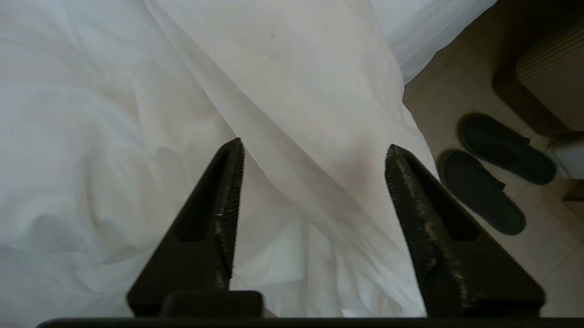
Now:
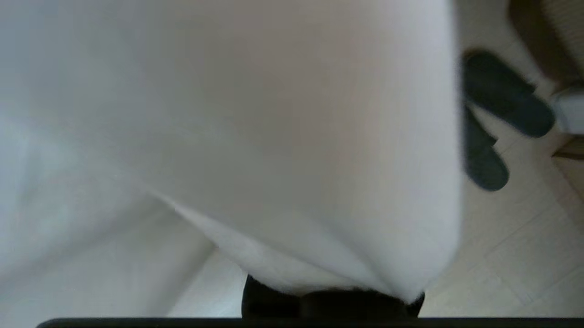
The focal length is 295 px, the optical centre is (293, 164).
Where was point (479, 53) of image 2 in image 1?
[476, 116]
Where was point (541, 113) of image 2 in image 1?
[541, 164]
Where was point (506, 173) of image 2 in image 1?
[522, 217]
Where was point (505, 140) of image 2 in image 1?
[514, 187]
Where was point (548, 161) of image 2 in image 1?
[560, 205]
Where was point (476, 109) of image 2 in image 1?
[482, 162]
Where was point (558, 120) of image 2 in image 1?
[559, 168]
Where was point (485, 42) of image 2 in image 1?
[479, 108]
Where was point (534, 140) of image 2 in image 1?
[541, 187]
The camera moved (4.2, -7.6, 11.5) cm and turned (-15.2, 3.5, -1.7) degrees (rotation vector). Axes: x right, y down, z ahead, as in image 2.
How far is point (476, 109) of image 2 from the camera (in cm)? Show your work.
Match in image 1: (482, 162)
Lens distortion: small
With the camera's turn undone = (482, 162) rotated by (15.2, -3.5, 1.7) degrees = (465, 89)
Parallax in y = 89 - 109 = -20 px
Pixels from centre = 89 - 164 = -75 px
Depth = (focal length * move down - pixels from centre * move ahead) / parallax = (295 * (-7.6) - (-75) * 11.5) / (-20) = (-2242 - (-862.5)) / (-20) = -1379.5 / (-20) = 69.0 cm
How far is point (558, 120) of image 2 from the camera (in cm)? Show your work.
Match in image 1: (559, 168)
Lens distortion: small
With the camera's turn undone = (559, 168) rotated by (15.2, -3.5, 1.7) degrees = (536, 98)
Parallax in x = 536 - 558 = -22 px
Pixels from centre = 536 - 293 = 243 px
Depth = (focal length * move right - pixels from centre * move ahead) / parallax = (295 * 4.2 - 243 * 11.5) / (-22) = (1239 - 2794.5) / (-22) = -1555.5 / (-22) = 70.7 cm
